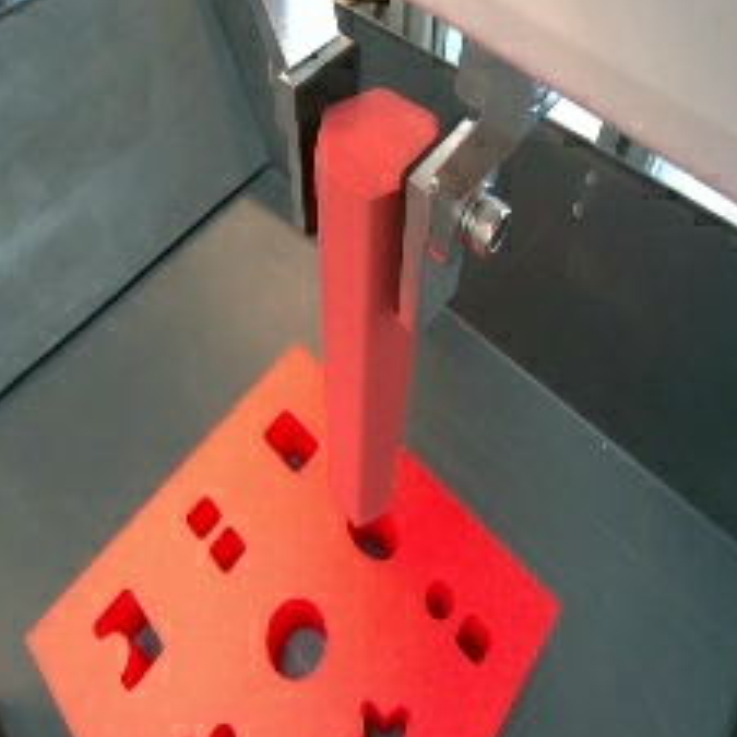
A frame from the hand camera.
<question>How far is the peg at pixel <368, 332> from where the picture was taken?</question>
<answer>0.144 m.</answer>
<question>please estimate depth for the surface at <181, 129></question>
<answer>0.501 m.</answer>
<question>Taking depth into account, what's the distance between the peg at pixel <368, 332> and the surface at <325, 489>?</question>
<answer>0.212 m.</answer>
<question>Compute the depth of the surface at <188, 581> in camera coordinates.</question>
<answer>0.313 m.</answer>
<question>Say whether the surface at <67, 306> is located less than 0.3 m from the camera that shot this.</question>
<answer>Nope.</answer>
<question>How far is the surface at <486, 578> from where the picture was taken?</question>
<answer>0.319 m.</answer>
